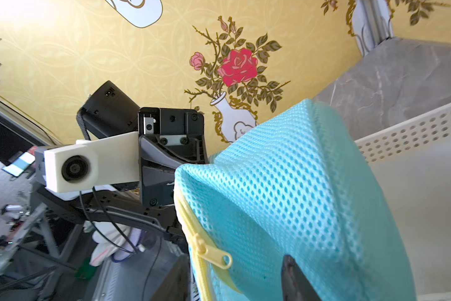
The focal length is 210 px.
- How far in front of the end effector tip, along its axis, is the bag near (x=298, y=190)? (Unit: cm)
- 1.9 centimetres
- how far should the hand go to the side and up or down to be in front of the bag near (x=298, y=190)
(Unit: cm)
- right: 3.2 centimetres, up: 2.4 centimetres
